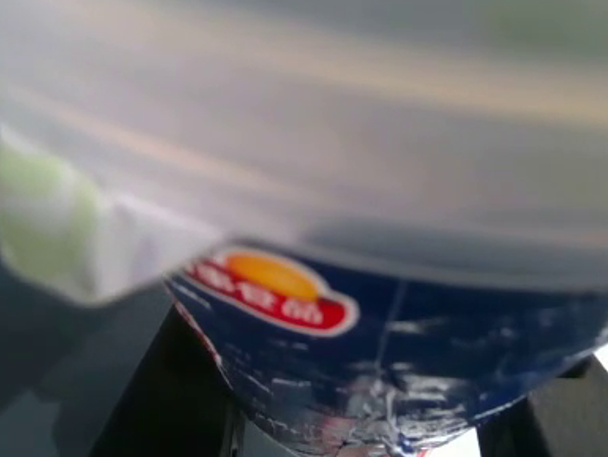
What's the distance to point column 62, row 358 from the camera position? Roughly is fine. 9in
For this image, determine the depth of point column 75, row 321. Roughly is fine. 9in
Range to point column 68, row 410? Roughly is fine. 9in
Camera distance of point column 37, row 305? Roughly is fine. 9in
